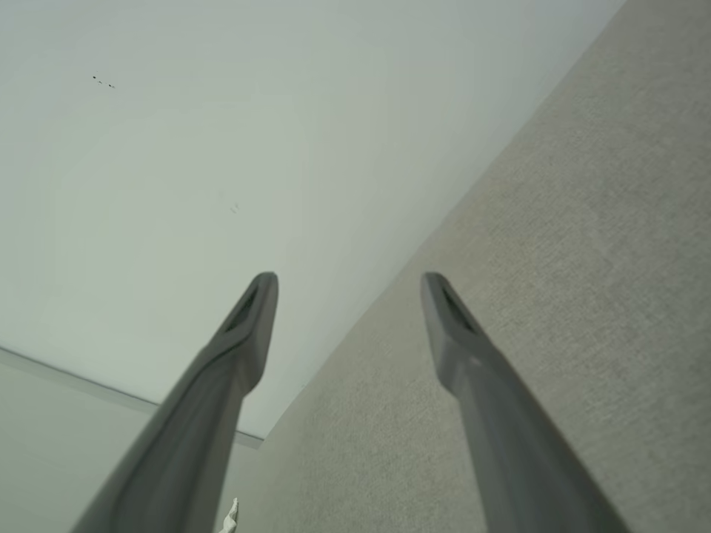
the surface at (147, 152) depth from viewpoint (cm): 57.9
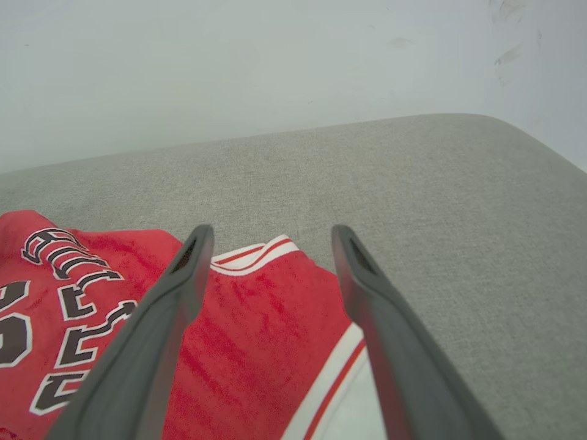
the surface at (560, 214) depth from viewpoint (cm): 27.1
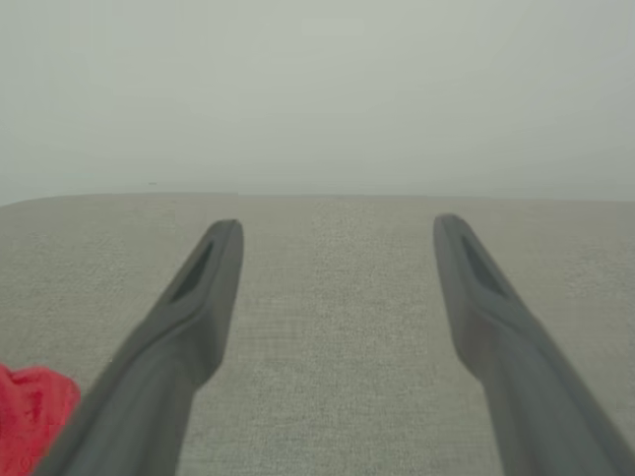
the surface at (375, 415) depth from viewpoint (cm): 24.6
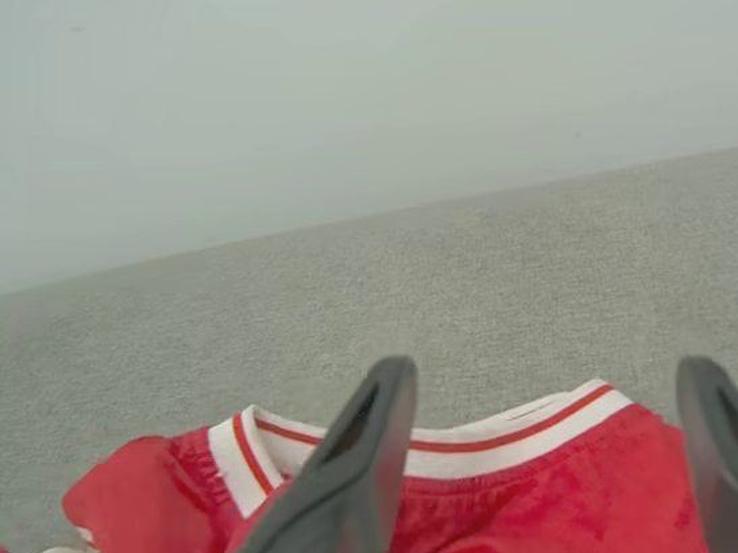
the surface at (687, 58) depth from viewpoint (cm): 54.7
